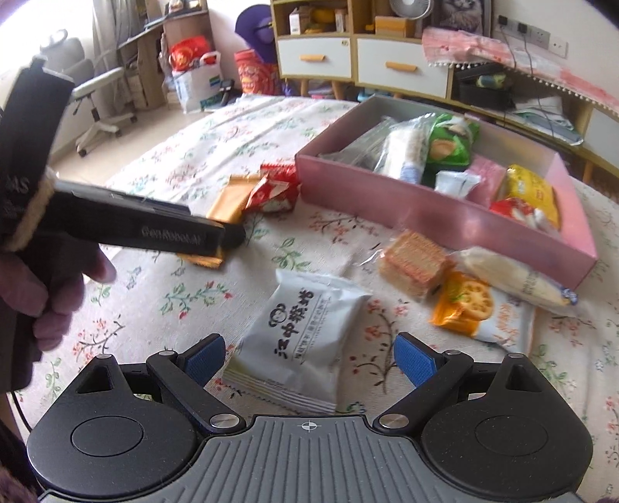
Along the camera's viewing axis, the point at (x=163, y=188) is 291 mm out.
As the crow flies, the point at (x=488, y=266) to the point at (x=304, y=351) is 121 mm.
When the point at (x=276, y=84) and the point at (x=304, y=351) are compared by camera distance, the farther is the point at (x=276, y=84).
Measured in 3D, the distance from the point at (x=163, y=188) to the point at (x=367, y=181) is 231 mm.
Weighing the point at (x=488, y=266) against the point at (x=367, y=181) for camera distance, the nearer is the point at (x=488, y=266).
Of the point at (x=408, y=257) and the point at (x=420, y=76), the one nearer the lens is the point at (x=408, y=257).
